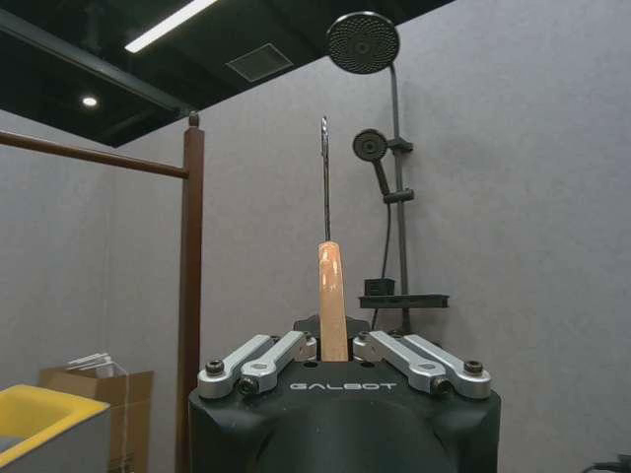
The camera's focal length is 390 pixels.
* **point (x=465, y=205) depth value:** 126.9 centimetres
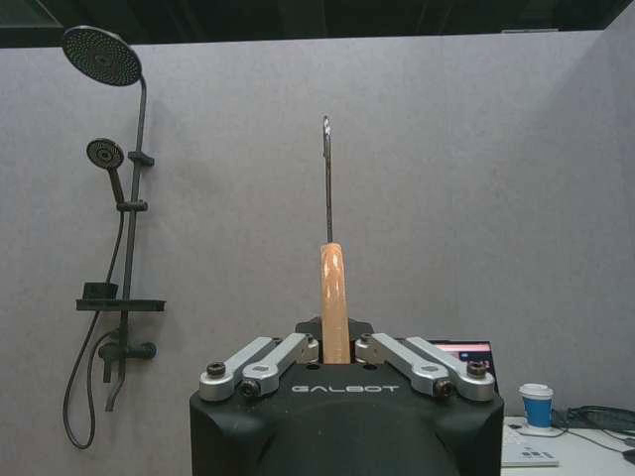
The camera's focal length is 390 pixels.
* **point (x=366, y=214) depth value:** 144.1 centimetres
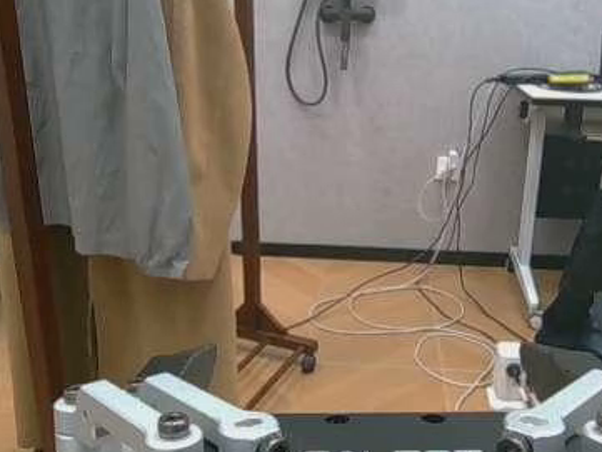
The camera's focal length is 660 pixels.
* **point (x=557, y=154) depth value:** 217.6 centimetres
